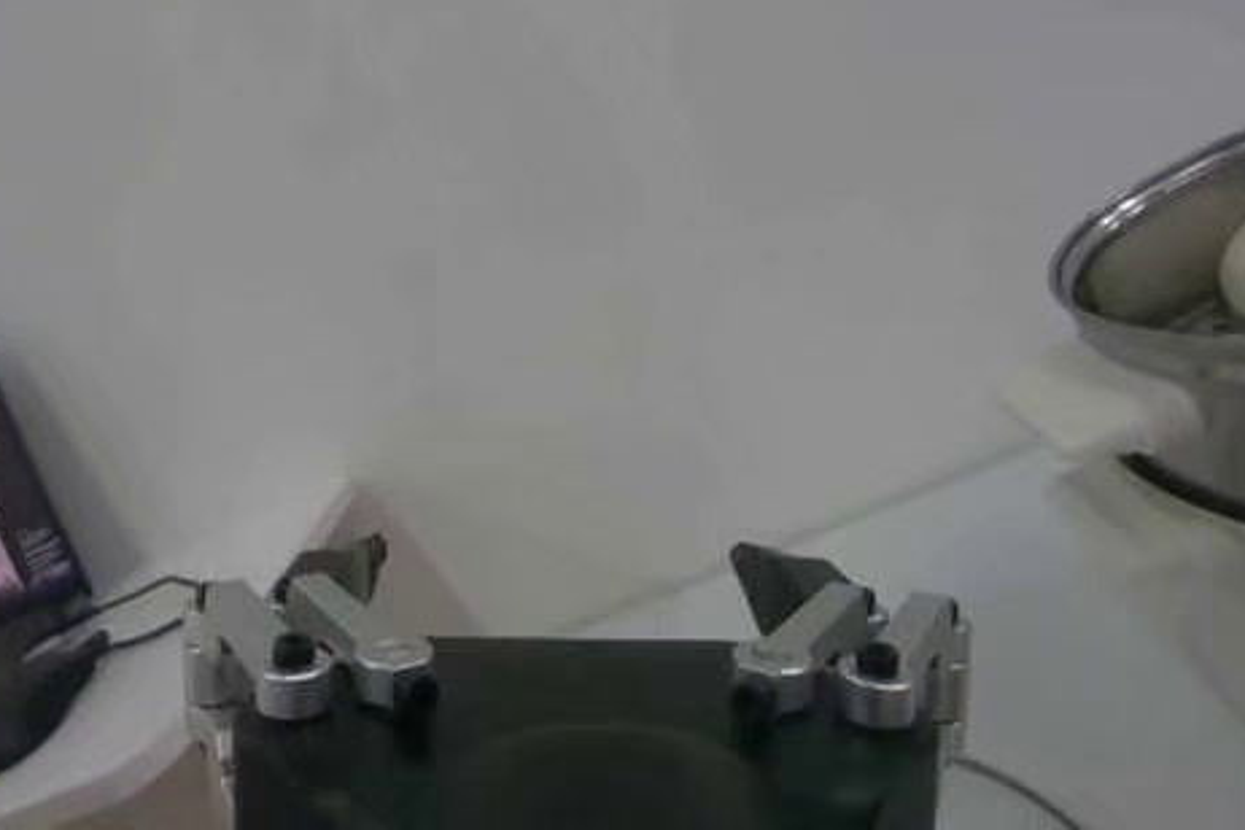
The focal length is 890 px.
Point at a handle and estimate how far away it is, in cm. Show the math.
Position in the image: (1100, 408)
Edges: (1011, 375), (1175, 442)
Span in pixels = sqrt((1175 - 1011)**2 + (442 - 375)**2) = 177 px
Real span ~ 6.8 cm
Depth = focal length * real span / span in pixels = 890 * 6.8 / 177 = 34.2 cm
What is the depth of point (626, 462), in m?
0.721
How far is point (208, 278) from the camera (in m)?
0.730
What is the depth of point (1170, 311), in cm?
44.8
